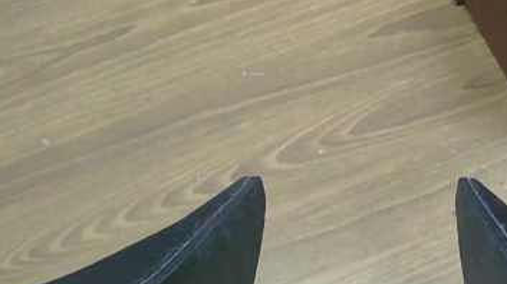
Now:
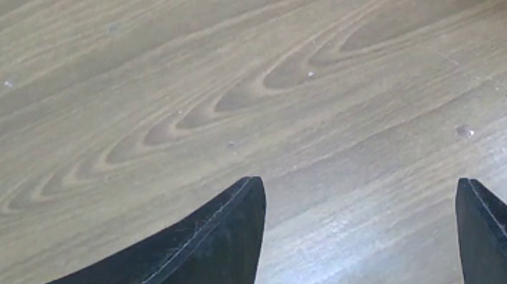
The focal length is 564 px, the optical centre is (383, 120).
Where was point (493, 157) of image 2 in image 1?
hidden
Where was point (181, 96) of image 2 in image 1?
[201, 164]
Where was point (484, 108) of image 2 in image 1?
hidden
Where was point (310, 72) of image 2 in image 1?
[321, 150]
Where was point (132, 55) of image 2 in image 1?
[161, 124]
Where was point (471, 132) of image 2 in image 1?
hidden
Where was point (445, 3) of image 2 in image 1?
[448, 97]
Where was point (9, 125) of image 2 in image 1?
[40, 179]
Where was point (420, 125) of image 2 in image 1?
[418, 206]
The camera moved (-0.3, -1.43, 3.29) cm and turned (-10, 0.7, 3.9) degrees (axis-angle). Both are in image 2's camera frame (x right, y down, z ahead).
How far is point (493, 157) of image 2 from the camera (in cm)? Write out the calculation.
In image 1: hidden, so can't triangulate
Depth by eye ≈ 36.0 cm
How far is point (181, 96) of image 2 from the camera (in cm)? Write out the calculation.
In image 1: (201, 164)
Lens distortion: small
With the camera's turn undone = (201, 164) rotated by (10, -0.7, -3.9) degrees = (193, 78)
Disparity in y = 78 − 96 = -18 px
Pixels from centre = 78 − 120 = -42 px
Depth = (focal length × move down − pixels from centre × move ahead) / disparity = (564 × (-1.43) − (-42) × 3.29) / (-18) = (-806.52 − (-138.18)) / (-18) = -668.34 / (-18) = 37.1 cm
